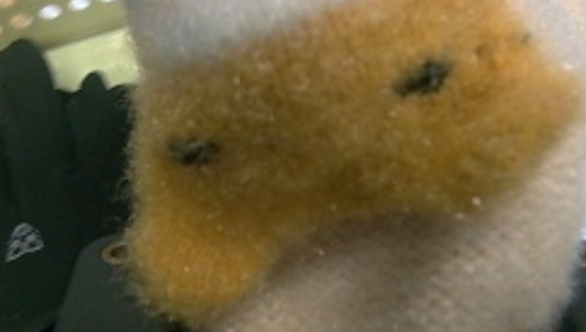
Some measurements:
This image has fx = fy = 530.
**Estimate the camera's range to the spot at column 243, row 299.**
63 millimetres

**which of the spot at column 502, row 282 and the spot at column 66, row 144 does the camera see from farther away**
the spot at column 66, row 144

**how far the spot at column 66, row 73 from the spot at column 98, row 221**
101 millimetres

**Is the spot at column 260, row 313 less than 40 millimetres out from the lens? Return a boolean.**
false

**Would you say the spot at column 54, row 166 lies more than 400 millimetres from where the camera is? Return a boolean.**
false

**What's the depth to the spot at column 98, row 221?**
214 millimetres

